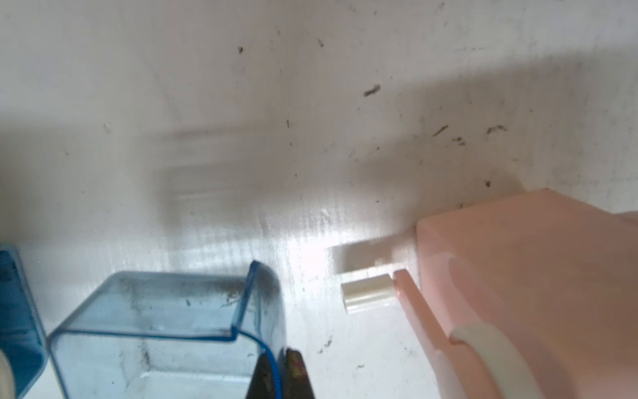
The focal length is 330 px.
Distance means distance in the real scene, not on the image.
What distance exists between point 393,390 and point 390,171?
0.339ft

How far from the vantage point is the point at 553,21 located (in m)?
0.131

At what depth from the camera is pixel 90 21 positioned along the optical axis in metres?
0.098

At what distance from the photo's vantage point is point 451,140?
0.448 feet

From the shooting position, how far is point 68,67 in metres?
0.100

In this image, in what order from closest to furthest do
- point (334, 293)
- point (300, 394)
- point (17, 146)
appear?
1. point (300, 394)
2. point (17, 146)
3. point (334, 293)

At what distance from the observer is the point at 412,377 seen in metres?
0.168

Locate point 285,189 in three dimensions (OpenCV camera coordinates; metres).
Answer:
(-0.014, -0.004, 0.129)

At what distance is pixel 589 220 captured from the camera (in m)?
0.116

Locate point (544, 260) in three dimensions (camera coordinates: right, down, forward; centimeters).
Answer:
(6.2, 1.6, 10.2)

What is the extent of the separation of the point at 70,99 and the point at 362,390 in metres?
0.173

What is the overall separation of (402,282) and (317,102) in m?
0.072

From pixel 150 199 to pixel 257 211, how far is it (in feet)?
0.138

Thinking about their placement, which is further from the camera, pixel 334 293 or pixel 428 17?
pixel 334 293

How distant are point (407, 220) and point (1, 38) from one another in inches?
6.34

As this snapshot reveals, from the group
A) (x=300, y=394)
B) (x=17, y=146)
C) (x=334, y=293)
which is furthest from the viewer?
(x=334, y=293)

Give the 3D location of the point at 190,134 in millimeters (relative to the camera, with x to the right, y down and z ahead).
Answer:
(-48, -23, 116)

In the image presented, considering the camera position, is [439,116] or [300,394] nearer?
[300,394]

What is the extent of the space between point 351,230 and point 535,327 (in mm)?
70

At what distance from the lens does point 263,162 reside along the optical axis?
12.5 cm

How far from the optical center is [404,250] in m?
0.147

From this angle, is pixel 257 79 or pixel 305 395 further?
pixel 257 79

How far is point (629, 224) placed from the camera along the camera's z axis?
0.112m
